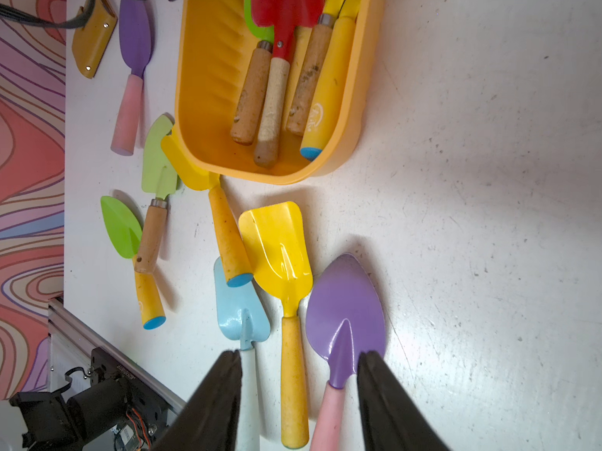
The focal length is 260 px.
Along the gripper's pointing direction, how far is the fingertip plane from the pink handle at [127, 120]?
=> 296 mm
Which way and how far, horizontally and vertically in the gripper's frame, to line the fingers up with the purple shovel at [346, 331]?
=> right by 34 mm, down by 92 mm
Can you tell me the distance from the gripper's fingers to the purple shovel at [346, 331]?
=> 139 mm
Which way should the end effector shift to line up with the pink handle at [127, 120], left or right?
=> left
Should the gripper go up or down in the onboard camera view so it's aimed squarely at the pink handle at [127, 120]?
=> up
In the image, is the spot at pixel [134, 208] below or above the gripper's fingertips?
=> above
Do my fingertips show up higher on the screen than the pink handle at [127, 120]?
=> no
